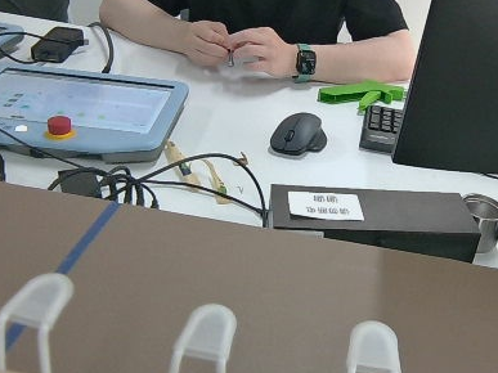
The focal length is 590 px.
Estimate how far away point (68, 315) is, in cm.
42.3
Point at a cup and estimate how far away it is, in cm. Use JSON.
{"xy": [488, 214], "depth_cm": 73.6}
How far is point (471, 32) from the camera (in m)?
0.537
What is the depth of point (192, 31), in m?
1.053
